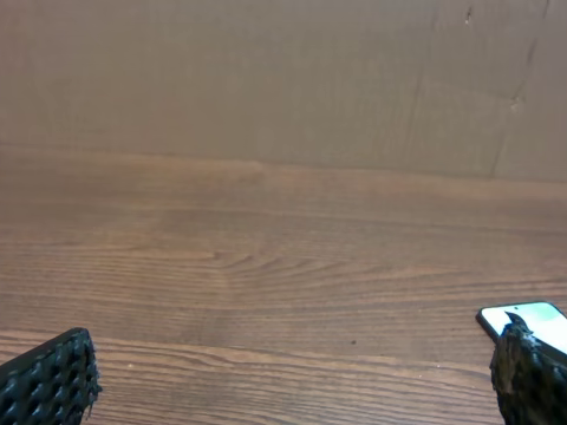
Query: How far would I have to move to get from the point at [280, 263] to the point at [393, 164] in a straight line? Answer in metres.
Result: 0.314
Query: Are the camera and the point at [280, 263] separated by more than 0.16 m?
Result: Yes
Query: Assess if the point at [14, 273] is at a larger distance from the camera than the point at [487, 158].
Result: No
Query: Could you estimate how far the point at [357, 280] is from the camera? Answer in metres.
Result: 0.379
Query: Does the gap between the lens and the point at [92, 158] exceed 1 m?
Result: No
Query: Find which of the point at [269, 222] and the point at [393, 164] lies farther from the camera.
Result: point at [393, 164]
